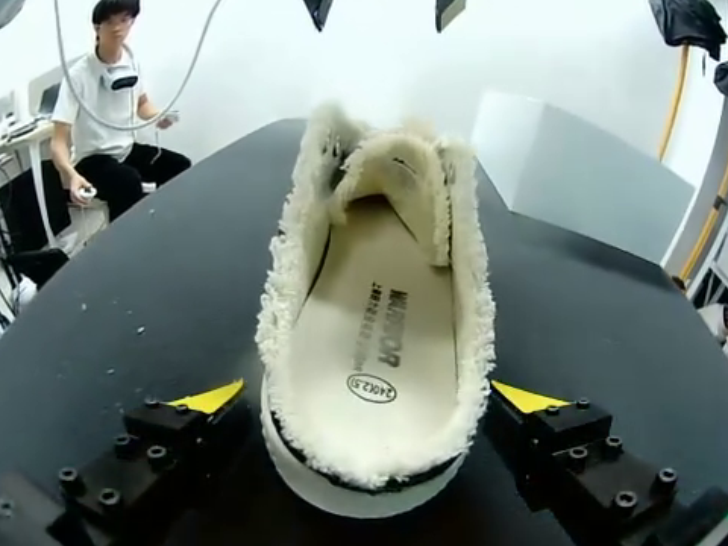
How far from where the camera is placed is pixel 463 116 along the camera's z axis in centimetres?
120.4

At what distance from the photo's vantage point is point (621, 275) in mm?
274

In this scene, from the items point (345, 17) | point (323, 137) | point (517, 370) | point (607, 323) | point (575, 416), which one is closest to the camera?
point (575, 416)

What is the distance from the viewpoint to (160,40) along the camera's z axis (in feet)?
3.427

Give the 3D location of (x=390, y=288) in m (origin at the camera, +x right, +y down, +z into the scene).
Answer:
(0.011, 0.006, 0.129)

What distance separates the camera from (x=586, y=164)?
0.953 ft

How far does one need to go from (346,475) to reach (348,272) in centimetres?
8.2

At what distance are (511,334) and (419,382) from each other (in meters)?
0.104

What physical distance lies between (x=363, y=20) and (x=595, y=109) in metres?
1.093

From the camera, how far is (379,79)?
3.880ft

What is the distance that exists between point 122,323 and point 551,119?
410mm

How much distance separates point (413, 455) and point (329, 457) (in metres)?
0.021

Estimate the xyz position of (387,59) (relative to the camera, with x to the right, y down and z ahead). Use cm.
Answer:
(9.3, -89.4, 112.4)

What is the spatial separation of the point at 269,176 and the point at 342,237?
0.219 m

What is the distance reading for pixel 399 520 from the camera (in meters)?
0.087

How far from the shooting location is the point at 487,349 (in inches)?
3.62

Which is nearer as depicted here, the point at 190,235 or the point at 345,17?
the point at 190,235

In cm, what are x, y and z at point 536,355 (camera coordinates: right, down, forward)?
(10.0, 4.8, 16.3)

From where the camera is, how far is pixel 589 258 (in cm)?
28.8

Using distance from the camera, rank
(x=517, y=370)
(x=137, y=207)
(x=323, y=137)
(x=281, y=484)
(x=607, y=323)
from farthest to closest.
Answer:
(x=137, y=207) > (x=607, y=323) > (x=517, y=370) > (x=323, y=137) > (x=281, y=484)

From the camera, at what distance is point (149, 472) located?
4.8 cm

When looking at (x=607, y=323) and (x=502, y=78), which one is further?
(x=502, y=78)

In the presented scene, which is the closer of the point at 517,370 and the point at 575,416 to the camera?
the point at 575,416
